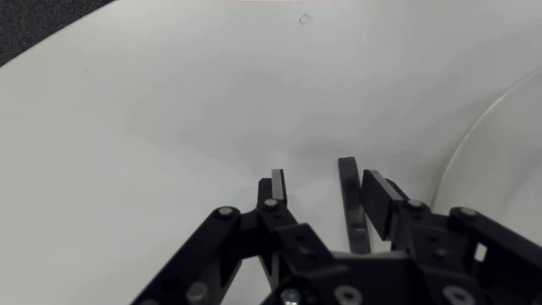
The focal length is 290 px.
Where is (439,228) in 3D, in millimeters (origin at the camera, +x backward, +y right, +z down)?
(-99, 59, 26)

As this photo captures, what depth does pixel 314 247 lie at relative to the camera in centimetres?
9.0

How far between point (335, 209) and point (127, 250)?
128 mm

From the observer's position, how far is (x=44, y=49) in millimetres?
193

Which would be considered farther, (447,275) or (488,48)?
(488,48)

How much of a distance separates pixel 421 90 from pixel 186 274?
0.558 ft

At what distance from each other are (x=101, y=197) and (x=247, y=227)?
0.371 ft

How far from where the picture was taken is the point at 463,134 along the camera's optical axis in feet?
0.58

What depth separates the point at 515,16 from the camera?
183 mm

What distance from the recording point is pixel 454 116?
0.18 metres

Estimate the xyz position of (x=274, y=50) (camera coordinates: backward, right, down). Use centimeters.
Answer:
(-18.7, 0.5, -6.6)

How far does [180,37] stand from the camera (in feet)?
0.63

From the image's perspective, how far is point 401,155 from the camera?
17.6 cm

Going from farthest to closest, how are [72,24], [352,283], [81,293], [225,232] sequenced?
[72,24] → [81,293] → [225,232] → [352,283]

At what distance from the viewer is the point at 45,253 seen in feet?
0.58

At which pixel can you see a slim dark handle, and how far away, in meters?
[352,203], 0.172 meters

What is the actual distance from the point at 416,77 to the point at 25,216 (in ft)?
0.85

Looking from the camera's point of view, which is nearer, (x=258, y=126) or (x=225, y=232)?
(x=225, y=232)
